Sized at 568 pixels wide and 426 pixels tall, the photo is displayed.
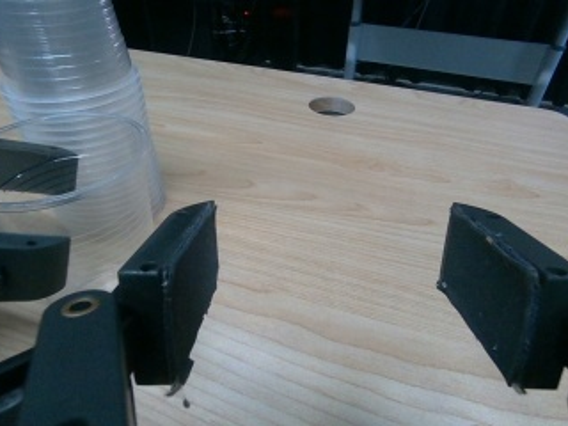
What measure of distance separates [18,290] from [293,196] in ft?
0.613

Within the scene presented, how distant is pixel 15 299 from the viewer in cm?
13.4

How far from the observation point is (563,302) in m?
0.065

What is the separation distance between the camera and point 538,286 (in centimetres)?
6.5

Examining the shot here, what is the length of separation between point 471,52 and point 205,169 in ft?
5.041

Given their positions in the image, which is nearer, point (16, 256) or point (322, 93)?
point (16, 256)

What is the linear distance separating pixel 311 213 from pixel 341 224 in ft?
0.075

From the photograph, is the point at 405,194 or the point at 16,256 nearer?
the point at 16,256

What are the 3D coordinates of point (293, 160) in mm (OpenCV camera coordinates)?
(9, -44, 327)

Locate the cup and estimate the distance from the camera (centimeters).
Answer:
(50,169), 19.6 centimeters

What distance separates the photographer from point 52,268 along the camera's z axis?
0.429 feet

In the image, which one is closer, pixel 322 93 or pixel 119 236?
pixel 119 236

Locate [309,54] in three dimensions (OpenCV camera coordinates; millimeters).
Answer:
(147, -899, 2174)

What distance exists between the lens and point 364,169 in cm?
31.8

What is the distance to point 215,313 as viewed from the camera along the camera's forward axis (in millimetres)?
206

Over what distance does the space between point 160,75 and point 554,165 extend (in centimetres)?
43.3

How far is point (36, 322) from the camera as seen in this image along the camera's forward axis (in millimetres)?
199

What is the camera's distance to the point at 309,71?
2163mm
